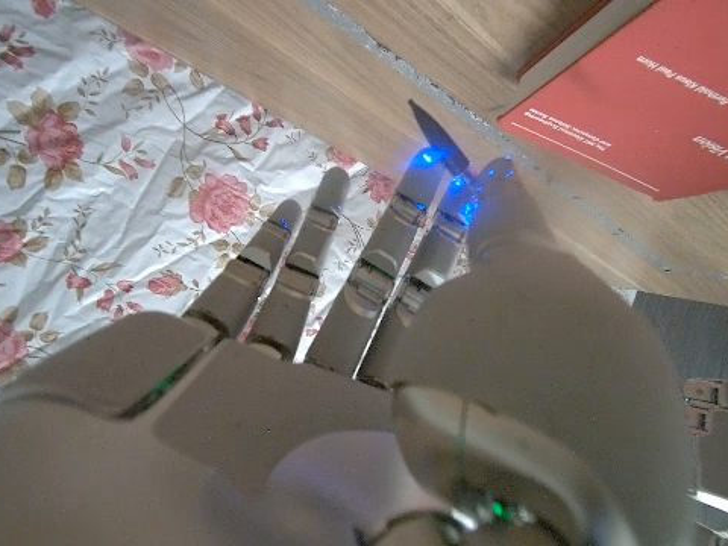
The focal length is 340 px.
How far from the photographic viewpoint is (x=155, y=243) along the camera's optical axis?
452 millimetres

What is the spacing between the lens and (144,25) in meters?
0.376

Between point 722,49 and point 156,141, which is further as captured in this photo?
point 156,141

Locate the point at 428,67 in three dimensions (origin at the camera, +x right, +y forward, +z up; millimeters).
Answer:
(53, 289, 157)

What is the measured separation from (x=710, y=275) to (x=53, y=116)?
3.011ft

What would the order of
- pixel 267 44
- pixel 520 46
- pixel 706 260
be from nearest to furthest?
pixel 520 46 → pixel 267 44 → pixel 706 260

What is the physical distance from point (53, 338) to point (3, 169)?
192 mm

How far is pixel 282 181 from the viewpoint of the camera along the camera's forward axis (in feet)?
1.722

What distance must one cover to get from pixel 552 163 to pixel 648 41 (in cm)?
22.0

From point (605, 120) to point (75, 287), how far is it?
565mm

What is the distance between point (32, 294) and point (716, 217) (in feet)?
2.551

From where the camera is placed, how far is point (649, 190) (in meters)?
0.283

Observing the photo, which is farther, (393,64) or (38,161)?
(38,161)

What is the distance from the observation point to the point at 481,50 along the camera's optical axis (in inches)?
10.01

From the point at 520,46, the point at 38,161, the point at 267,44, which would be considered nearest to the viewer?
the point at 520,46

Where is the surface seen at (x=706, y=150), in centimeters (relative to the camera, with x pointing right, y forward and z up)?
(20.9, 22.0, 6.9)

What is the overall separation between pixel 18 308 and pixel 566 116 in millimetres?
592

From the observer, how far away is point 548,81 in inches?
8.26

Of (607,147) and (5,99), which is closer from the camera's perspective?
(607,147)

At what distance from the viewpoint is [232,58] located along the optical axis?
38.2 cm

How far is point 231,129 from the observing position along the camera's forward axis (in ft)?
1.583

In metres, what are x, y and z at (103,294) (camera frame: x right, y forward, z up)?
(-0.342, 0.430, -0.027)

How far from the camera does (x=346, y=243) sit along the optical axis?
58.0 cm
